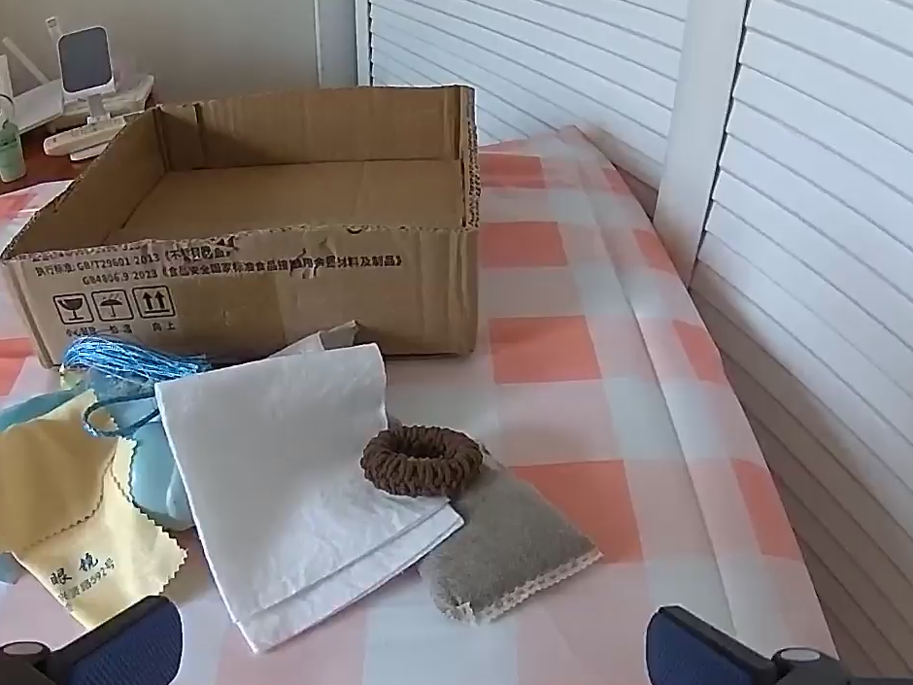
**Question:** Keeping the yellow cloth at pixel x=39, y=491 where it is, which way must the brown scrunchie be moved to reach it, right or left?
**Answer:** Left.

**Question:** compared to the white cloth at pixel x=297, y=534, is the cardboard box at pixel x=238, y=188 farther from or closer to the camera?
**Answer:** Farther.

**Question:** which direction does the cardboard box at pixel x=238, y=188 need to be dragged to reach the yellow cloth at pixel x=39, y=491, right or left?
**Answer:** Left.

